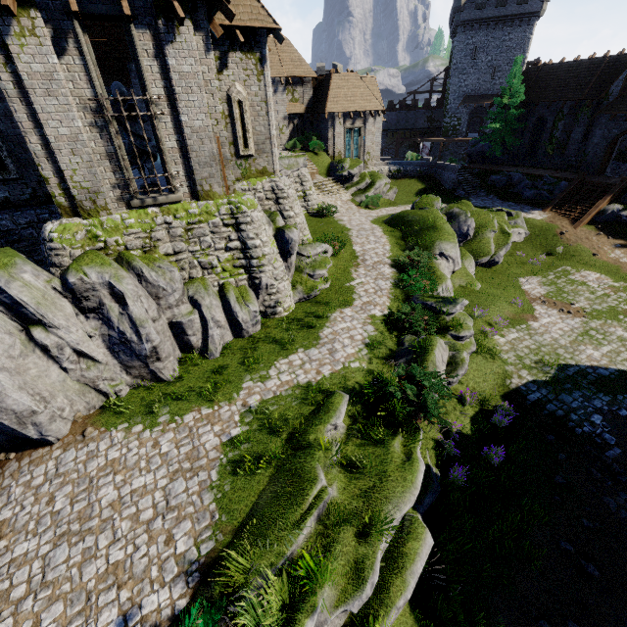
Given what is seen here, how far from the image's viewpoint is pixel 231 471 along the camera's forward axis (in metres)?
8.34

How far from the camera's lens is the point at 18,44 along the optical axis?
816 cm

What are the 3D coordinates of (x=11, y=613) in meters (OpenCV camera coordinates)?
(-6.46, 6.42, 6.70)

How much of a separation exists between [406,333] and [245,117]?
11.9 m

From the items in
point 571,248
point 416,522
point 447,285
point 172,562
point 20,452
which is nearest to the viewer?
point 172,562

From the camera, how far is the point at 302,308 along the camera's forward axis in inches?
584

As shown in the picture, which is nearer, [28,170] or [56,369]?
[56,369]

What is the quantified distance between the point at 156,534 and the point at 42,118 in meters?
11.6

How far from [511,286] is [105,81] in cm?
4021

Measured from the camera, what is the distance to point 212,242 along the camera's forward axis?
487 inches

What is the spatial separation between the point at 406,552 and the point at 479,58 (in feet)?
201

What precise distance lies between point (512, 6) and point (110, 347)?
6196 centimetres

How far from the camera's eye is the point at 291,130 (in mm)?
32531

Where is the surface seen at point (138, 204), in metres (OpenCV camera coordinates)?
(-6.19, -3.87, 11.10)

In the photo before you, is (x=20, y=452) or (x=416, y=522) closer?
(x=416, y=522)

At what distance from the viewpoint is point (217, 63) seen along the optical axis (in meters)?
12.8

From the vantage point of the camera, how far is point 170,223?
456 inches

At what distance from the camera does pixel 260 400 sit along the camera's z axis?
1035 cm

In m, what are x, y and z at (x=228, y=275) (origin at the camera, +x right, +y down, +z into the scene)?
(-3.52, -1.57, 13.02)

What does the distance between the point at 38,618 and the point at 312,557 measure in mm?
5909

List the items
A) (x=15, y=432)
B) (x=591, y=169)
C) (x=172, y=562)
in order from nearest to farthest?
(x=172, y=562) → (x=15, y=432) → (x=591, y=169)

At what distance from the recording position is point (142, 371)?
10695 millimetres

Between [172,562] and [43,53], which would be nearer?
[172,562]
